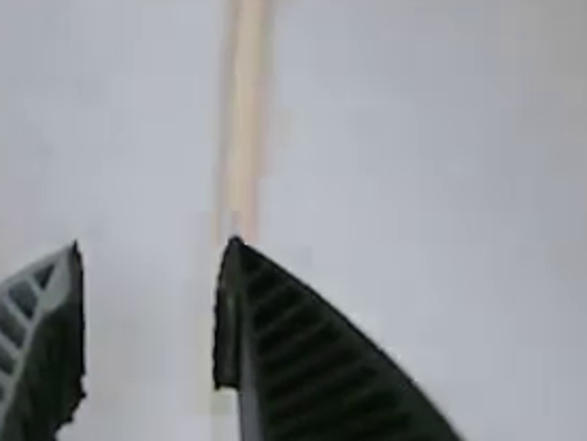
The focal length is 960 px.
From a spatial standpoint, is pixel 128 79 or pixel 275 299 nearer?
pixel 275 299

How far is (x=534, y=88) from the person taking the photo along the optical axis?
17.8 cm

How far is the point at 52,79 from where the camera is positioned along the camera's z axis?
179 mm

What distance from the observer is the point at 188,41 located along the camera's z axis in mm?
177

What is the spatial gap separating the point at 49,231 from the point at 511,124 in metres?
0.09

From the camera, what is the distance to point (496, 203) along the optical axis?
185 mm

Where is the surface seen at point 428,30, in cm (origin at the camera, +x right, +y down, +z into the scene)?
(2.4, -3.4, 17.5)

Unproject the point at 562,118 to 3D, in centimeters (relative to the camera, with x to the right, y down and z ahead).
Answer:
(4.7, -1.9, 18.0)

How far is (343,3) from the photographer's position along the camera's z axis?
17.4 cm

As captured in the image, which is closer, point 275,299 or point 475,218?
point 275,299

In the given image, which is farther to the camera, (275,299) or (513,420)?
(513,420)

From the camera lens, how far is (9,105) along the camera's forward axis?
0.18 m

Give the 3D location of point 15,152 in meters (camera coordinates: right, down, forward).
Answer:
(-0.054, -0.013, 0.184)

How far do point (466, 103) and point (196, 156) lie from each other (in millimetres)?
50

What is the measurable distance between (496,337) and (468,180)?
0.102 ft

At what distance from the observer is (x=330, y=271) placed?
190mm

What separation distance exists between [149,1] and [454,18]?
0.06 m

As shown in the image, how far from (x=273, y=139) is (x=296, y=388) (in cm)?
8.3

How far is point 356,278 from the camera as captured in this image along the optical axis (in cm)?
19.0

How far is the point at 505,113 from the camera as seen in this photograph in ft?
0.59

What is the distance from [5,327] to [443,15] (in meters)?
0.10
